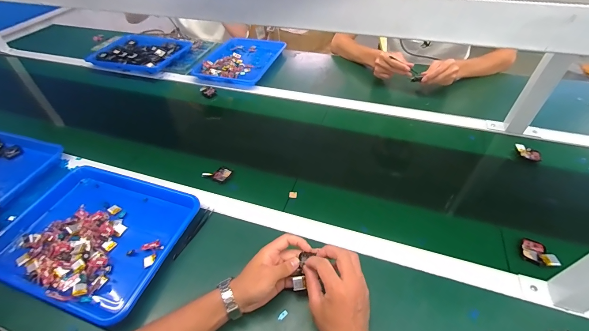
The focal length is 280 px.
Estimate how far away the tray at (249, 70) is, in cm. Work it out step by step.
Opposite edges: (190, 73), (285, 44)
Physical size across the line of sight ≈ 37.4 cm
Size in the image = √((285 − 190)² + (73 − 44)²) = 99 px
Depth = focal length × physical size ÷ size in the image = 280 × 37.4 ÷ 99 = 105.8 cm
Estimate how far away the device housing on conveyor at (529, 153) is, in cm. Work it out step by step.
Opposite edges: (515, 147), (541, 158)
Physical size across the line of sight ≈ 6.7 cm
Size in the image = √((541 − 515)² + (158 − 147)²) = 28 px
Depth = focal length × physical size ÷ size in the image = 280 × 6.7 ÷ 28 = 67.0 cm
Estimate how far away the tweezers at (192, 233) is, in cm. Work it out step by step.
Opposite edges: (209, 208), (172, 260)
Physical size across the line of sight ≈ 12.4 cm
Size in the image = √((209 − 172)² + (260 − 208)²) = 64 px
Depth = focal length × physical size ÷ size in the image = 280 × 12.4 ÷ 64 = 54.2 cm
